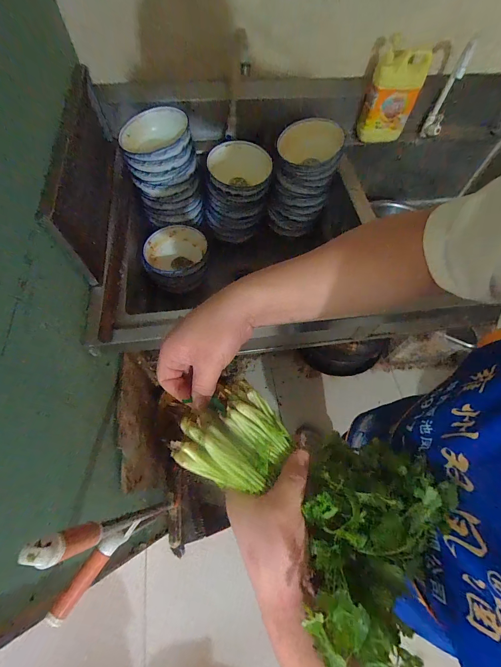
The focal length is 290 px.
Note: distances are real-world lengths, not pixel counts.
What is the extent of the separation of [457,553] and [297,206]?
95.6 centimetres

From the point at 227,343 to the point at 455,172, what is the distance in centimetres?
135.0

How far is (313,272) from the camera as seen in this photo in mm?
299

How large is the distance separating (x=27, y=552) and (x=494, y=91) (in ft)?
5.404

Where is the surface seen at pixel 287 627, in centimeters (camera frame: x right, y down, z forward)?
(2.9, 23.1, 22.9)

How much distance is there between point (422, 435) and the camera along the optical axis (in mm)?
312

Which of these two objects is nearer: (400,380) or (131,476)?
(131,476)

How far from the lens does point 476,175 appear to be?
114.0cm

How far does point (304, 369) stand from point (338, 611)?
1166 mm

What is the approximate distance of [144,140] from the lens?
82.8 centimetres

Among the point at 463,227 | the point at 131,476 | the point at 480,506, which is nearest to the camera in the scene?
the point at 480,506

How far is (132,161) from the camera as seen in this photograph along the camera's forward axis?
78.5cm

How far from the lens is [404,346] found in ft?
4.369

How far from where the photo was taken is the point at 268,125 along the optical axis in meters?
0.987

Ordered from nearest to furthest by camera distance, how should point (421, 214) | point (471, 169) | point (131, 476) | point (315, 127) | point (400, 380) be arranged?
point (421, 214) < point (131, 476) < point (315, 127) < point (471, 169) < point (400, 380)

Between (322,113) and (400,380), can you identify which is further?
(400,380)

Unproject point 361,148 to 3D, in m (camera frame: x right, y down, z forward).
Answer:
(0.384, -0.638, 1.009)

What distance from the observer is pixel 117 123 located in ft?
2.861

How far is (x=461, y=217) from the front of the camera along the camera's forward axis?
0.272 metres

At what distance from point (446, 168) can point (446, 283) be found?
3.747 ft

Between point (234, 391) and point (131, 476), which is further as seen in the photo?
point (131, 476)

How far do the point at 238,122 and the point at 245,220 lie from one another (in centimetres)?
31.9

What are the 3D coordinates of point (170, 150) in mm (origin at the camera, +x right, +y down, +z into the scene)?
(-209, -478, 763)
